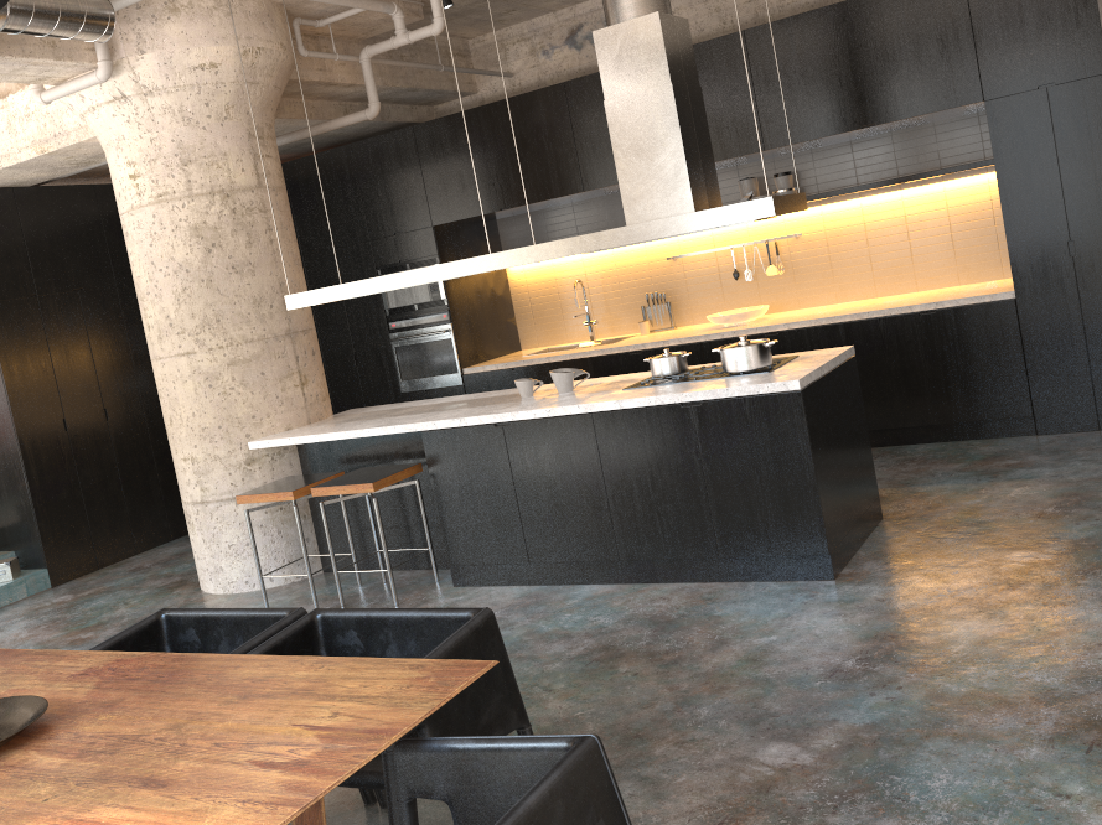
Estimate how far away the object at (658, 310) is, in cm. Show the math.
Edges: (658, 292), (658, 330)
Actual span ~ 32.2 cm
Span in the image = 330 - 292 = 38 px
Focal length ~ 1100 px
Distance = focal length * actual span / span in the image = 1100 * 32.2 / 38 = 932.1 cm
